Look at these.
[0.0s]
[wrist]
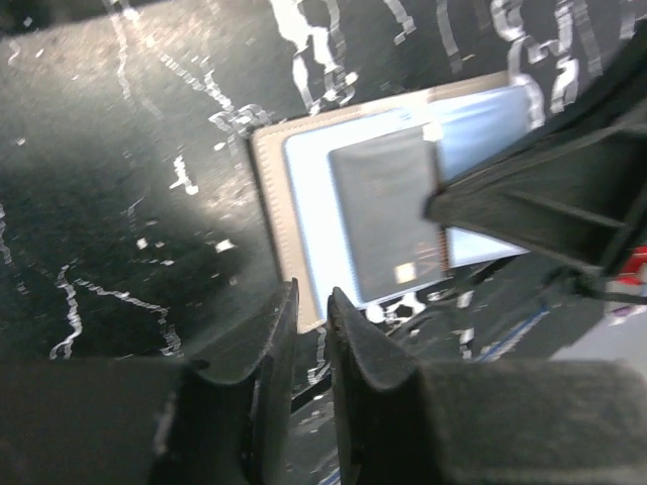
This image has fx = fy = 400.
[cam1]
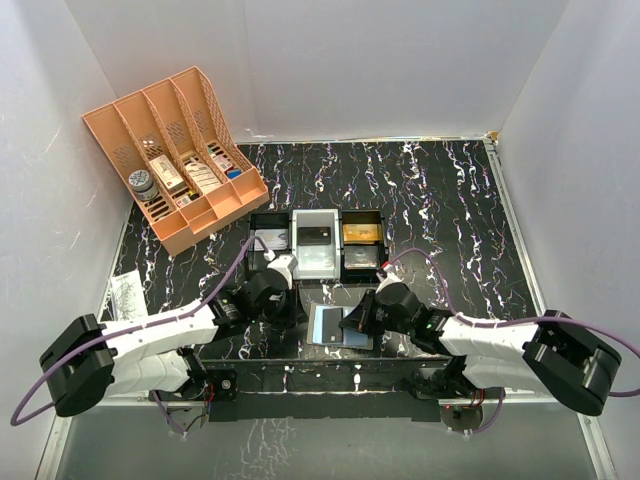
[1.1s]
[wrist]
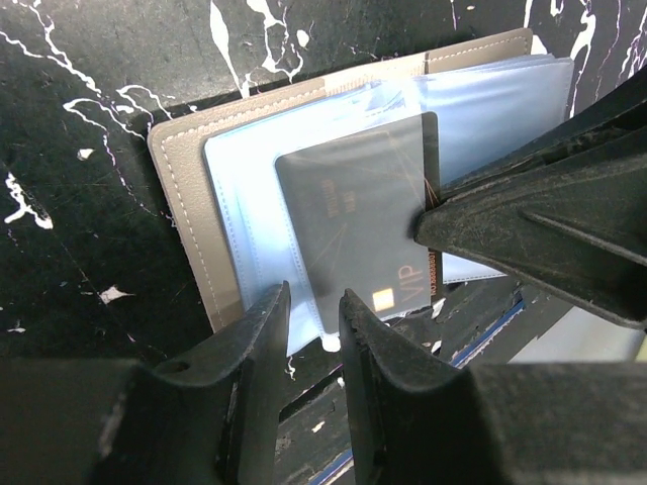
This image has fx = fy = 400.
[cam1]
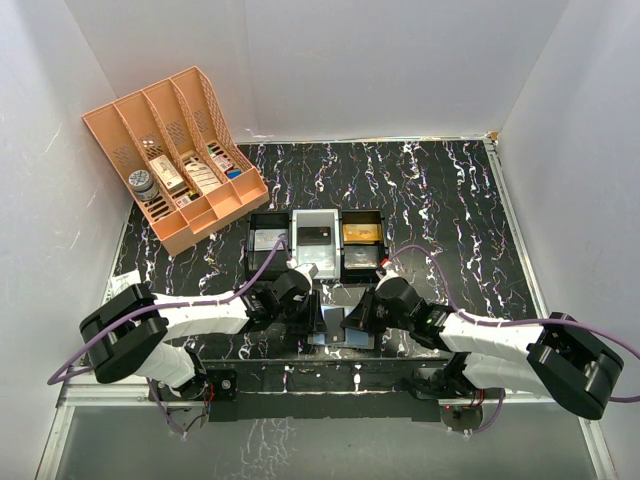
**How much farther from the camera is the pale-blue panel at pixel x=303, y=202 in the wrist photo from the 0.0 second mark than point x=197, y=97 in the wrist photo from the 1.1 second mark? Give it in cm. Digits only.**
7.0

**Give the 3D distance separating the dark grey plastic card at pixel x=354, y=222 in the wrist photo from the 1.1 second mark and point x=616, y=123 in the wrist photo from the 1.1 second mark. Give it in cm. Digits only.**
8.8

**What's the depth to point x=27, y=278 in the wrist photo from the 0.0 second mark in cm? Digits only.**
14.2

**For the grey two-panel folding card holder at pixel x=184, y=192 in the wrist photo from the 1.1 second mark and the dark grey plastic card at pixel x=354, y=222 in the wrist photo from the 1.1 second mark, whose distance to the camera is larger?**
dark grey plastic card

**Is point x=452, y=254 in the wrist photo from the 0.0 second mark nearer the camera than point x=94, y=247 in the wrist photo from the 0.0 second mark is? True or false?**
False

